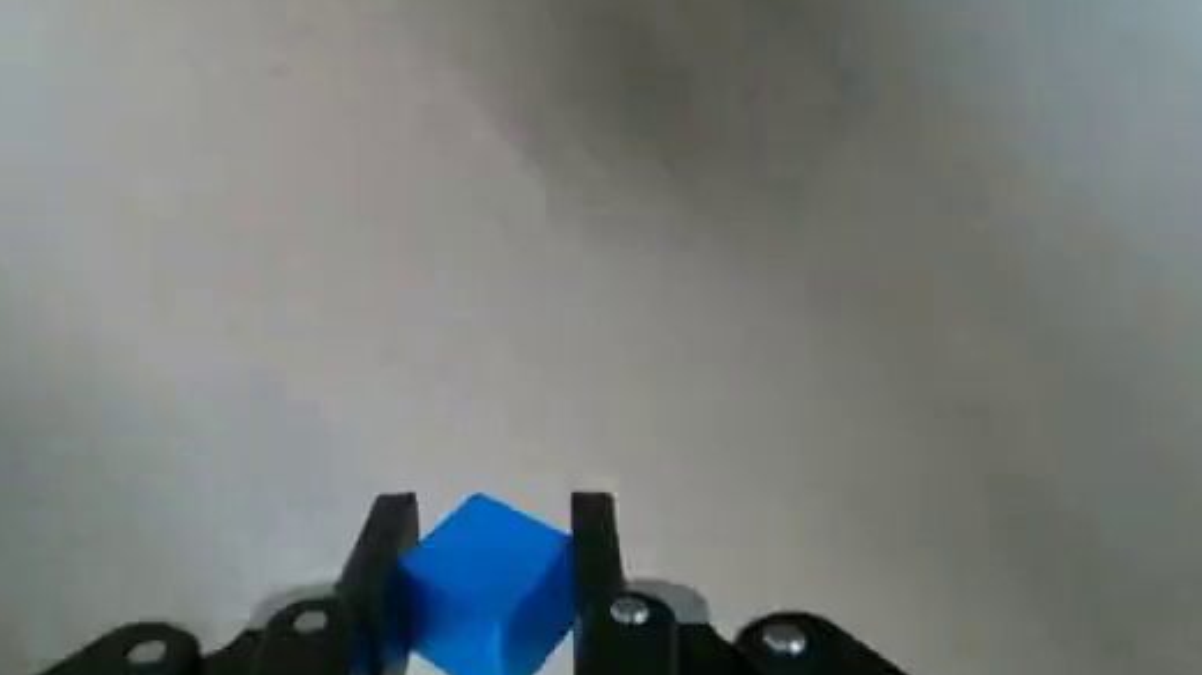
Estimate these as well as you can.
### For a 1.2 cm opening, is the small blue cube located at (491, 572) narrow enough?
no

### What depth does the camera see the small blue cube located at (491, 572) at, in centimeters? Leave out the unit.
13.2

